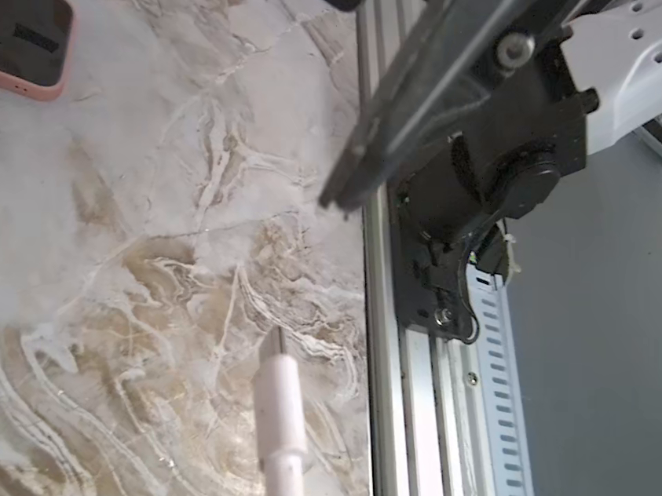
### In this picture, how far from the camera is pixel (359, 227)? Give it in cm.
41.7

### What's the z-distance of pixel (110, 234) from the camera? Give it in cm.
30.5

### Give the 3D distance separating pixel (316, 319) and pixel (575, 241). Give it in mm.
357

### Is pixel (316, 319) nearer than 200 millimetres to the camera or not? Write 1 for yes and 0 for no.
0

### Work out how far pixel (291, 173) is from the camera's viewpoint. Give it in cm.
40.3

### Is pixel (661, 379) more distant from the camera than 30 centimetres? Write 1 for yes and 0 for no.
1

